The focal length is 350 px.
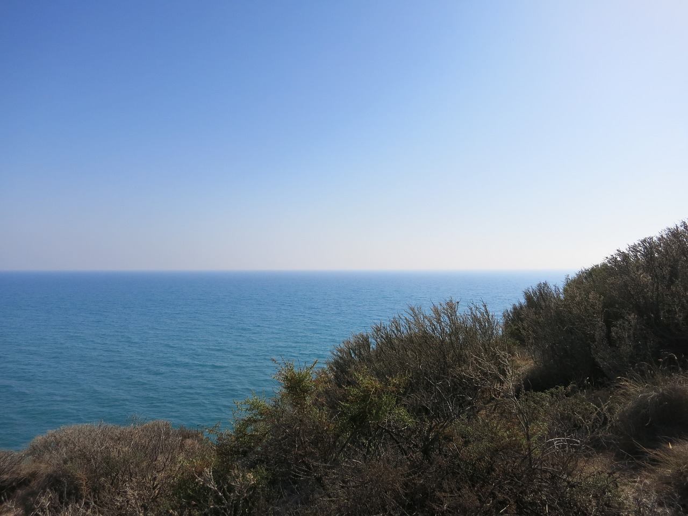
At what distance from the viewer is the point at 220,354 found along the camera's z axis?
30906mm

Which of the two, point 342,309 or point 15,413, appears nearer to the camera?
point 15,413

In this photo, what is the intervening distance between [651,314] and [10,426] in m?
26.8

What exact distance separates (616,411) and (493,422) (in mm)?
2150

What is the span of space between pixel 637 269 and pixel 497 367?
378 cm

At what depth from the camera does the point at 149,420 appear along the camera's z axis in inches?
672

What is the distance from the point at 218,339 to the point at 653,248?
3668 cm

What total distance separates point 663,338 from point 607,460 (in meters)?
3.67

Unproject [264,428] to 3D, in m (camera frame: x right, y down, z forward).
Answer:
(-1.30, 2.78, 5.67)

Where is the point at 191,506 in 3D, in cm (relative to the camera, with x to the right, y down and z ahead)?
(-201, 326, 457)

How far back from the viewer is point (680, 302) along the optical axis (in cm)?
629

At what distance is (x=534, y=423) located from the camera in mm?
4434

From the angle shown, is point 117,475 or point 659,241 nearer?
point 117,475

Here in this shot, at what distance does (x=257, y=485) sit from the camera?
4.66 metres

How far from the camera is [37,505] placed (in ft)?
21.1

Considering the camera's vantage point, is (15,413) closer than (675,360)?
No

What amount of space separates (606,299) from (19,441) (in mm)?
24032

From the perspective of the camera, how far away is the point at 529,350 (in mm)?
8766

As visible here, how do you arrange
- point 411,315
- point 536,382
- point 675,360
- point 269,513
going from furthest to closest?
point 411,315 → point 536,382 → point 675,360 → point 269,513

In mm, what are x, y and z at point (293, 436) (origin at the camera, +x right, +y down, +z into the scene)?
(-753, 2642, 5168)

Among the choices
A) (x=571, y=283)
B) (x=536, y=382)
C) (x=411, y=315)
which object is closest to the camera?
(x=536, y=382)

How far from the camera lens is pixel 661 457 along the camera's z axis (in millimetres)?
3834

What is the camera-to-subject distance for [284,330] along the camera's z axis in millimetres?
40094
